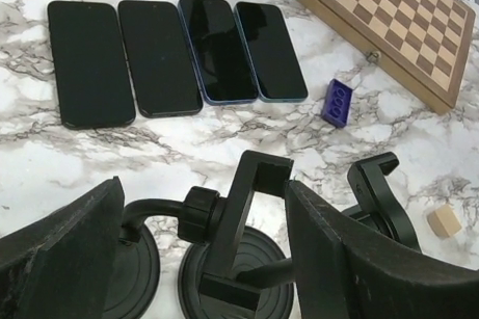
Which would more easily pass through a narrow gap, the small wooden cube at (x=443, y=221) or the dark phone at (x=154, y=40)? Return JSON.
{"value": "the small wooden cube"}

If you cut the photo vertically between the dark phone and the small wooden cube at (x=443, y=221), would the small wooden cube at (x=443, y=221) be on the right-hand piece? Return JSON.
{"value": "yes"}

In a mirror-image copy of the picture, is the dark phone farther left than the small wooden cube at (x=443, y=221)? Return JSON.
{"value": "no"}

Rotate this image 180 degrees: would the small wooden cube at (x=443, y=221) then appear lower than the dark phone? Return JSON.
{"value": "no"}

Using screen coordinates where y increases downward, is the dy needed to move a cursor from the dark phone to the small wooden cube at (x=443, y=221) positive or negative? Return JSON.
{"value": "positive"}

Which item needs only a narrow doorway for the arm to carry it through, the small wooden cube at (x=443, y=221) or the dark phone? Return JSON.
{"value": "the small wooden cube"}

